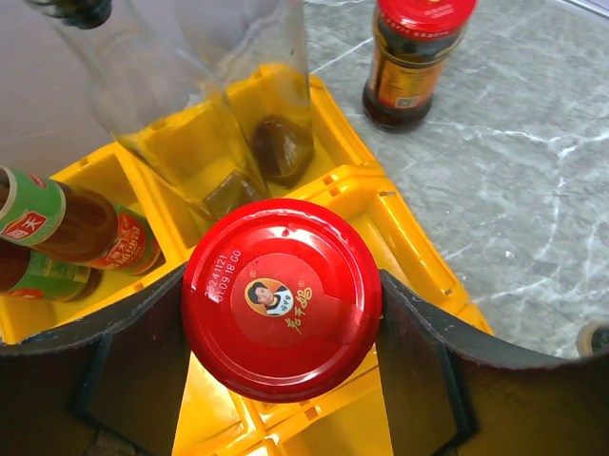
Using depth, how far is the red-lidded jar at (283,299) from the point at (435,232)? That's roughly 25.5 cm.
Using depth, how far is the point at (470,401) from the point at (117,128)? That's roughly 17.6 cm.
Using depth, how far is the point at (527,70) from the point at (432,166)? That's roughly 14.9 cm.
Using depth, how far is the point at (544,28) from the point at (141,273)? That's roughly 47.1 cm.
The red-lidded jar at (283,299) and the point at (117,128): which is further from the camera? That's the point at (117,128).
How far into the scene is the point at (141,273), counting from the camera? 32.0 cm from the camera.
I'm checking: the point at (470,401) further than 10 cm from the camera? Nope.
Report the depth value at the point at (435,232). Looks like 33.7 cm.
